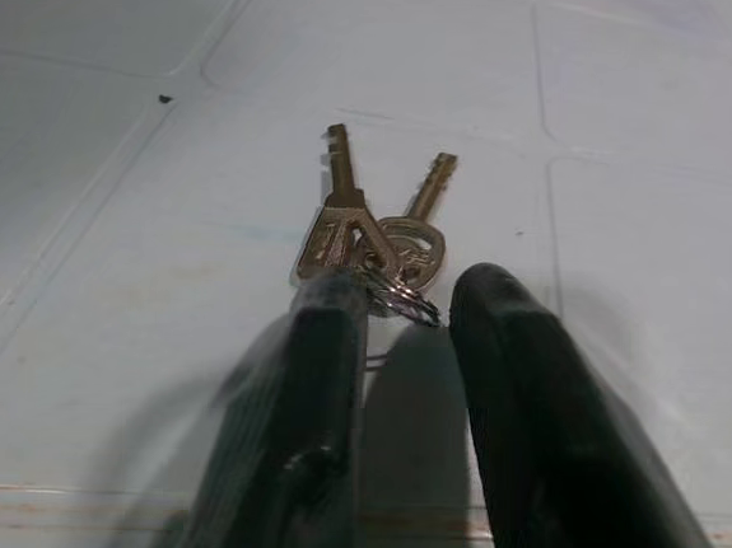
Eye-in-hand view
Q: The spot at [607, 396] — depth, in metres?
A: about 0.107 m
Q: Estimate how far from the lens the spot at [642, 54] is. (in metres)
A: about 0.196 m
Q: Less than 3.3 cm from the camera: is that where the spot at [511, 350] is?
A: no
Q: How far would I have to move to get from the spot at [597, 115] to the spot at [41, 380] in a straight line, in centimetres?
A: about 16.6 cm
